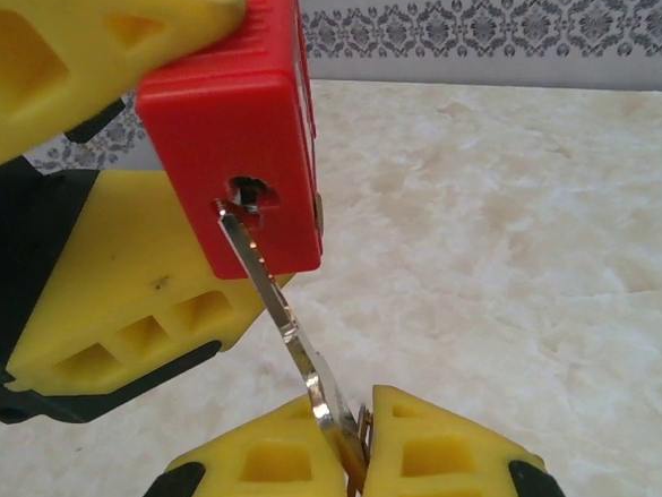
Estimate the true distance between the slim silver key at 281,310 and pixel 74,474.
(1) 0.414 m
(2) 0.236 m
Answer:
1
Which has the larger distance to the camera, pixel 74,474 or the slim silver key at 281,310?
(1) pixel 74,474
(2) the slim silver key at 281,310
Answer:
1
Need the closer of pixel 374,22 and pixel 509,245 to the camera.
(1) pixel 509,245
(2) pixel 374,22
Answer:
1
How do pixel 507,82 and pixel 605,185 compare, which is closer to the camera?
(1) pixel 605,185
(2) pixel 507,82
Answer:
1
